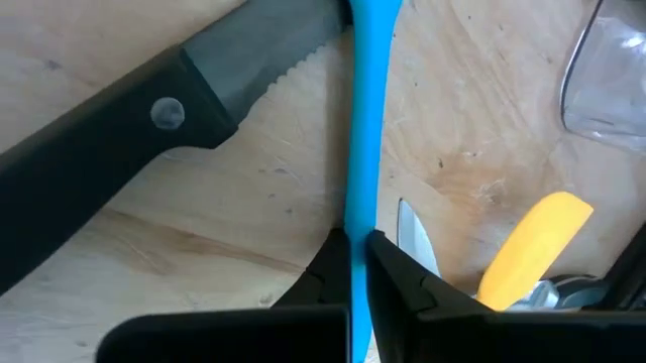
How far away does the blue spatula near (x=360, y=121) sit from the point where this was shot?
9.0 cm.
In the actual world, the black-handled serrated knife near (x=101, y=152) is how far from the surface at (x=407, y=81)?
8.2 cm.
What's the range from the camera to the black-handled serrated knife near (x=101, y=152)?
6.8 cm.
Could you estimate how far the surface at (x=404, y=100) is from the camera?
10.1 cm.
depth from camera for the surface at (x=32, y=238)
6.8 cm.
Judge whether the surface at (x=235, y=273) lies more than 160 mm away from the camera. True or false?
False.
